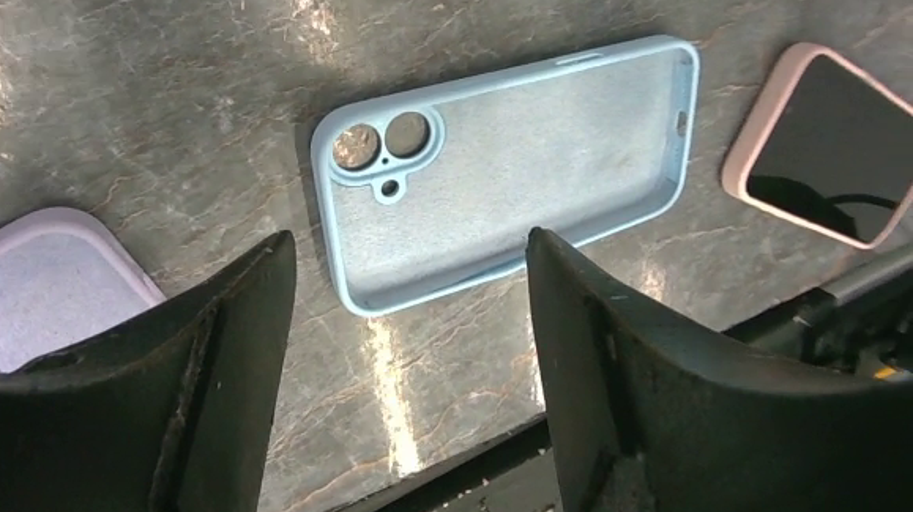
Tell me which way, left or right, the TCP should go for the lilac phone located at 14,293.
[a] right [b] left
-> b
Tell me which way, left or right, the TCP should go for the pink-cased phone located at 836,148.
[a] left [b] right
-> b
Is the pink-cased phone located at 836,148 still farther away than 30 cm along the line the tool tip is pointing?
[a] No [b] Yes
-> a
